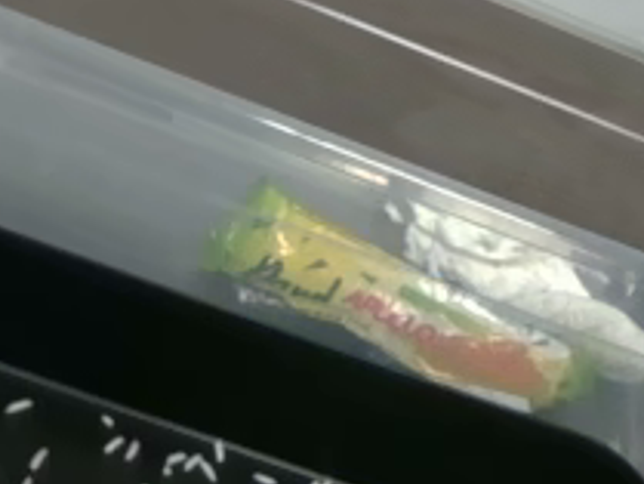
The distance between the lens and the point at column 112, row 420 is 29.2cm.
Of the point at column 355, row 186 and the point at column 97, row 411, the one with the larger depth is the point at column 97, row 411.
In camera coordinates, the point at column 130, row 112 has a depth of 25.7cm.
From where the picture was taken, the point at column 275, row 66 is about 38.0cm away.
